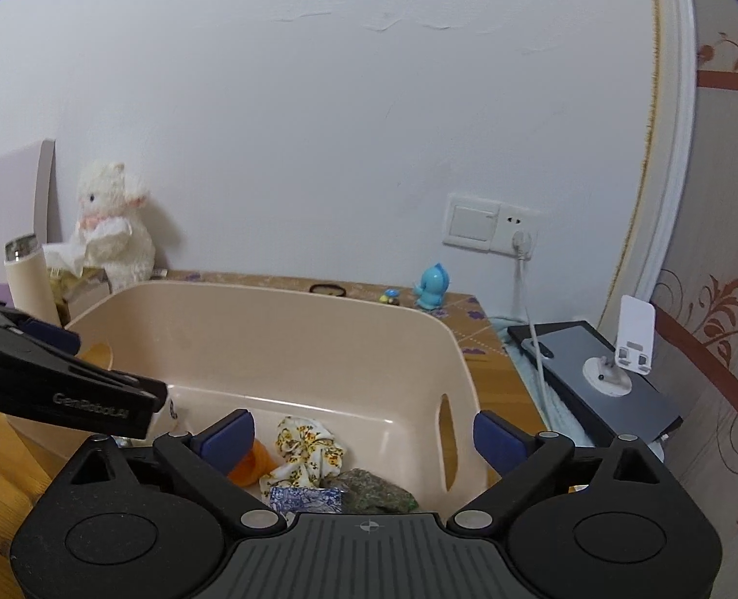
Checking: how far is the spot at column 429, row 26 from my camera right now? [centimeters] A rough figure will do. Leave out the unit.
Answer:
44
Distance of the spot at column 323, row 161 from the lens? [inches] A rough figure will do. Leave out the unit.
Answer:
21
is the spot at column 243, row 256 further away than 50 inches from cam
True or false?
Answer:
False
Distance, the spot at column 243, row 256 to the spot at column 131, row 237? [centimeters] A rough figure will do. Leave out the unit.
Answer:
20
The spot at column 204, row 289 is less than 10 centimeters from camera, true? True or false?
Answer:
False
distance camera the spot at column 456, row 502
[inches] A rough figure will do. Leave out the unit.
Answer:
7
